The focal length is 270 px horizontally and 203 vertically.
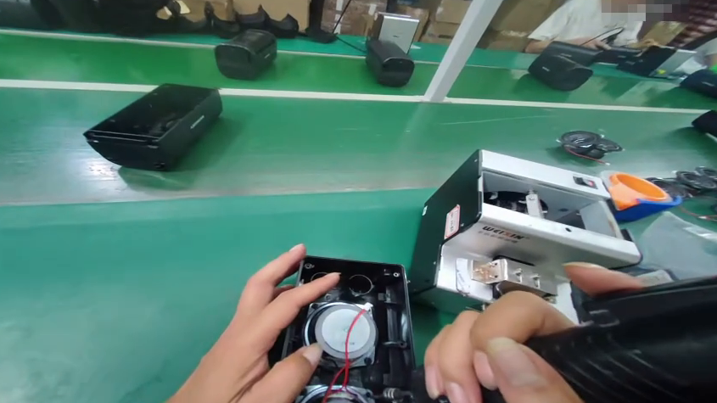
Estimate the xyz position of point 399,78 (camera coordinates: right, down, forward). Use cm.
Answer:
(11.1, -45.4, 75.4)

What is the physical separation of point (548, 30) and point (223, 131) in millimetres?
1950

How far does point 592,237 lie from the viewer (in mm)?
223

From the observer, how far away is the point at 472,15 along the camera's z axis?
21.80 inches

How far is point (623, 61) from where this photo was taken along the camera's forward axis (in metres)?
1.467

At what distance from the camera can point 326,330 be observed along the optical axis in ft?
0.708

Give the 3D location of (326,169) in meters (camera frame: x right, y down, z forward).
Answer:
(-0.054, -0.070, 0.436)

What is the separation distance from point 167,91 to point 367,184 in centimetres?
41.1

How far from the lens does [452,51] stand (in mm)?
624

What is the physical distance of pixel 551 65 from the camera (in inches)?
38.81

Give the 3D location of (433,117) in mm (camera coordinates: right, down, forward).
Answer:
(177, -268, 662)

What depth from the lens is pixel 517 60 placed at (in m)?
1.783

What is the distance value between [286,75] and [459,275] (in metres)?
0.860

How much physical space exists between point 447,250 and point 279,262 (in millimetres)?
157

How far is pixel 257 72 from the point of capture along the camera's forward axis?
63.1cm

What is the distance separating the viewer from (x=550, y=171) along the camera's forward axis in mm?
281
